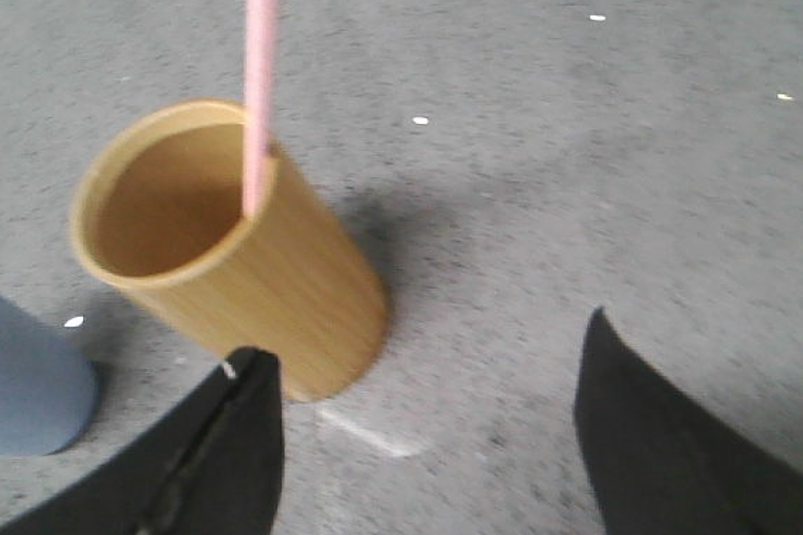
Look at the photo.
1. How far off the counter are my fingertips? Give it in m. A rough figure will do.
0.20
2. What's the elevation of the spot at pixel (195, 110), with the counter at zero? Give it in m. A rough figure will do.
0.13
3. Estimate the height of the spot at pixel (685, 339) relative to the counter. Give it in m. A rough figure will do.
0.00
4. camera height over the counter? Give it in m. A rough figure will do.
0.31
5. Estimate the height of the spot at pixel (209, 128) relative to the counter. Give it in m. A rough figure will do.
0.12
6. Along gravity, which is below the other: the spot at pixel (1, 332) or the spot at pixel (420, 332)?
spot at pixel (420, 332)
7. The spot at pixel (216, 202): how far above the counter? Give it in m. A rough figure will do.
0.08
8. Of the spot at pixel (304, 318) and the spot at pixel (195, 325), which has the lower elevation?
spot at pixel (304, 318)
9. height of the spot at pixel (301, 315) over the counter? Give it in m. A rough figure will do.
0.07
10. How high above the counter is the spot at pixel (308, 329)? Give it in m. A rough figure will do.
0.06
